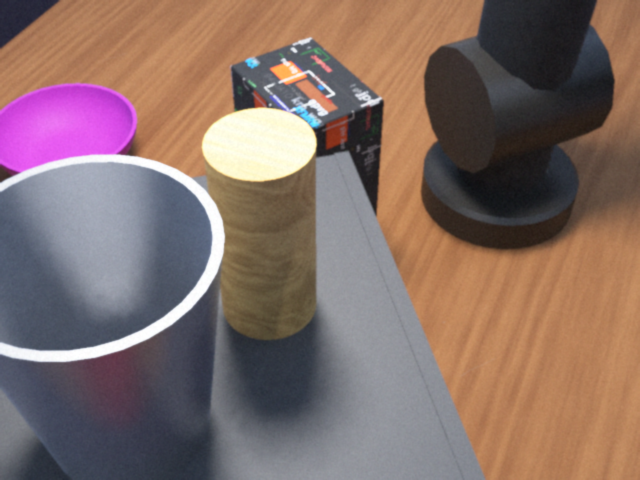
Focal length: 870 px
Operator: What's the depth to the bowl seen at column 64, row 126?
Robot: 0.804 m
Operator: please estimate depth for the cup seen at column 104, row 286
Robot: 0.314 m
Operator: Tell me if the cylinder seen at column 265, row 219 is nearer to the camera than 0.23 m. True or false?
Robot: false
Operator: If I'm looking through this camera, how far away is the surface at column 120, row 186?
Robot: 0.288 m
Operator: Depth to the surface at column 252, row 62, please.
Robot: 0.599 m
Operator: Quick one: the surface at column 580, row 27 or the surface at column 555, row 182, which is farther out from the camera?
Robot: the surface at column 555, row 182
Operator: Find how much deeper the surface at column 314, row 9 is than the surface at column 437, row 84 in this image.
Robot: 0.295 m
